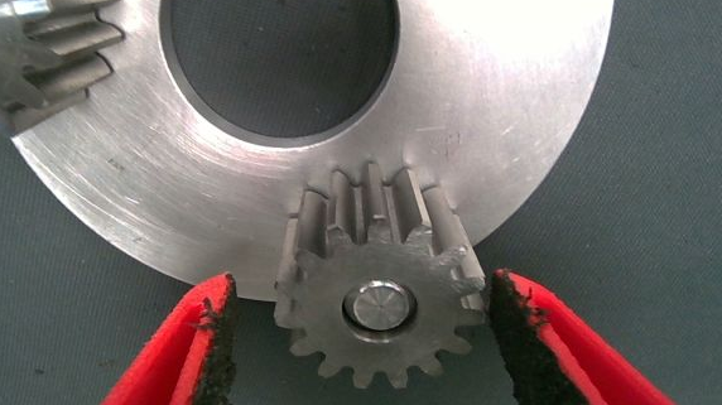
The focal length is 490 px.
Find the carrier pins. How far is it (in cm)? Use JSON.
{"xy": [372, 305], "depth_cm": 9.1}
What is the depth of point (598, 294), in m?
0.134
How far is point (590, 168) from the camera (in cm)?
11.8
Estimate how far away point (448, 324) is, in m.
0.092
